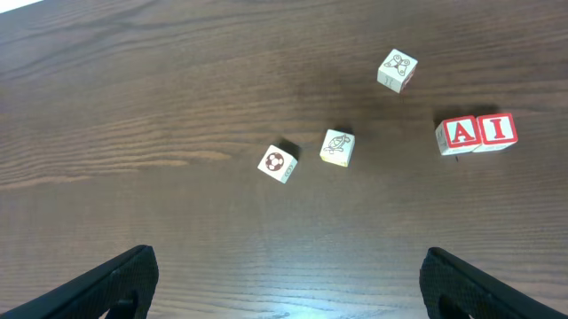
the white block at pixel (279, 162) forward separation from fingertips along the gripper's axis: 8.3 in
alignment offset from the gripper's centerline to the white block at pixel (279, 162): 0.3 in to the left, then 2.7 in down
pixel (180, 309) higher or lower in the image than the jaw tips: lower
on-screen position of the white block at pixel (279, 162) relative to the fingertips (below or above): above
